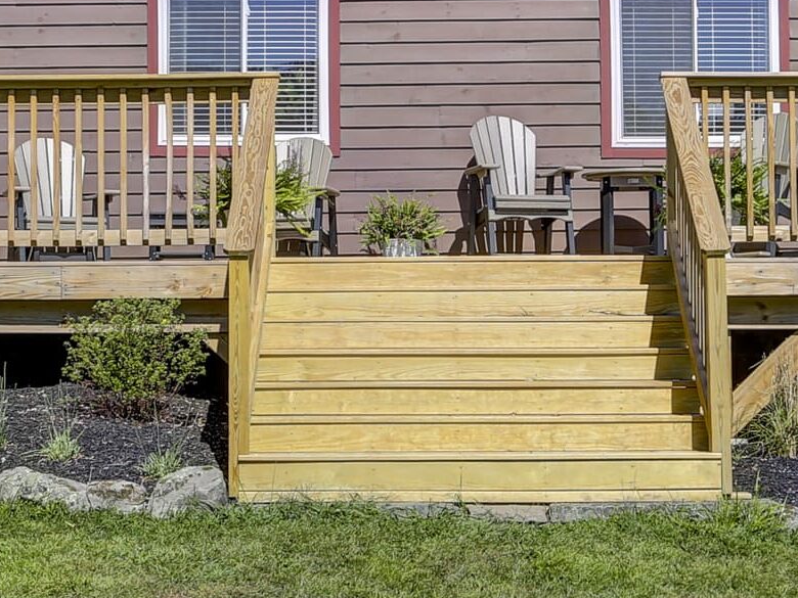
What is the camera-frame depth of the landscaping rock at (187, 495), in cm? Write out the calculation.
Edges: (147, 500), (228, 485)
True size parallel to the image plane ≈ 39.7 cm
Size in pixels = √((228 - 147)² + (500 - 485)²) = 82 px
Focal length ≈ 1740 px
Depth = focal length · true size / size in pixels = 1740 · 39.7 / 82 = 842.4 cm
